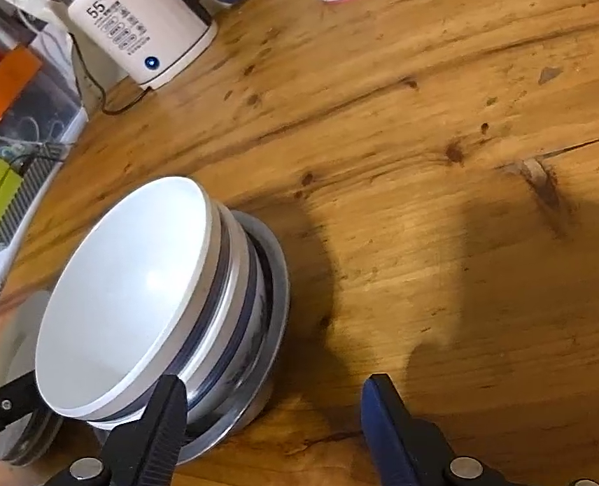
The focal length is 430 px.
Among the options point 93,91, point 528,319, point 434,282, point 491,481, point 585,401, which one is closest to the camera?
point 491,481

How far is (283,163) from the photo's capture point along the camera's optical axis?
0.918 ft

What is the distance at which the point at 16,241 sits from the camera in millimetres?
617

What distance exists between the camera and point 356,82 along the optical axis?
289mm

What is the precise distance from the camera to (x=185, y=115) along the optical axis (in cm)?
42.7

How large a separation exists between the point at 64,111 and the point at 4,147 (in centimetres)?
17.2

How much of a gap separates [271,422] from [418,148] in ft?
0.513

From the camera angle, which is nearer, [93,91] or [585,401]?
[585,401]

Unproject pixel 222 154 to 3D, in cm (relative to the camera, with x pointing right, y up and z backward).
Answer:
(-6.0, 7.1, -33.3)

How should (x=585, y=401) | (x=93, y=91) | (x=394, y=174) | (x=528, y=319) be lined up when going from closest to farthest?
(x=585, y=401) → (x=528, y=319) → (x=394, y=174) → (x=93, y=91)

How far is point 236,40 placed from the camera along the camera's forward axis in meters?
0.487

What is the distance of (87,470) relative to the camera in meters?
0.067

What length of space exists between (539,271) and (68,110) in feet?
3.124

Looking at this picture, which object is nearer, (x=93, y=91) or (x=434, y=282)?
(x=434, y=282)

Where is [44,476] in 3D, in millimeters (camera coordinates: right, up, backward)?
(-187, -171, -241)

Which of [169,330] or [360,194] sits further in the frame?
[360,194]

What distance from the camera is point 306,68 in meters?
0.341

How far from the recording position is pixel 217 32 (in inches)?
21.79

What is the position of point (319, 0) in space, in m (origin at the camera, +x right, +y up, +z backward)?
(0.026, 0.269, -0.422)

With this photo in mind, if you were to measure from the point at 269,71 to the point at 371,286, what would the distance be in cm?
26.2

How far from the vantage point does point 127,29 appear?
47.7 cm

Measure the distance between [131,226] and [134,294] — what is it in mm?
34

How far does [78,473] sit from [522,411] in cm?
13.5
